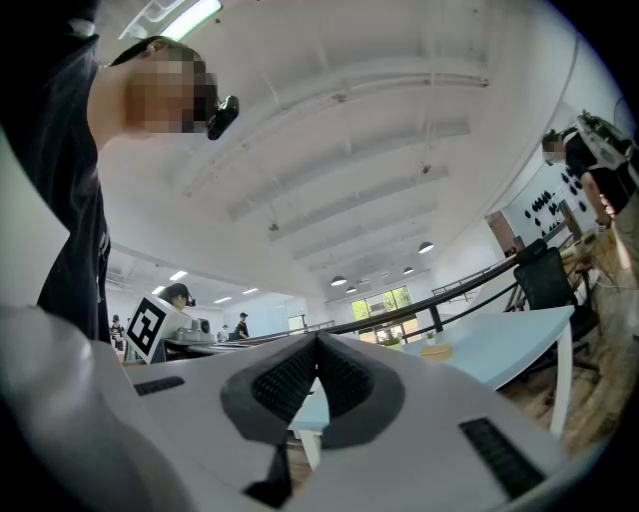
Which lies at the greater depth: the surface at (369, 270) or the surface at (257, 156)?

surface at (369, 270)

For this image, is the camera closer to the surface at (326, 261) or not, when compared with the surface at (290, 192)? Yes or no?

no

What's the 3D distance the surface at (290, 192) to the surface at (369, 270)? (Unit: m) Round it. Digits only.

5.2

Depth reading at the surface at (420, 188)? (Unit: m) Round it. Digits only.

3.5

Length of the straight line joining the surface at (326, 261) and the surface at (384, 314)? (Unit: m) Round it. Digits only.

4.6

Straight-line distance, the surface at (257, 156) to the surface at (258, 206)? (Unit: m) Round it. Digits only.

1.1

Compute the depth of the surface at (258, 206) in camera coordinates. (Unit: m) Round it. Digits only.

3.0

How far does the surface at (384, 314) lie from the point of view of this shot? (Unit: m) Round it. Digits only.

1.2

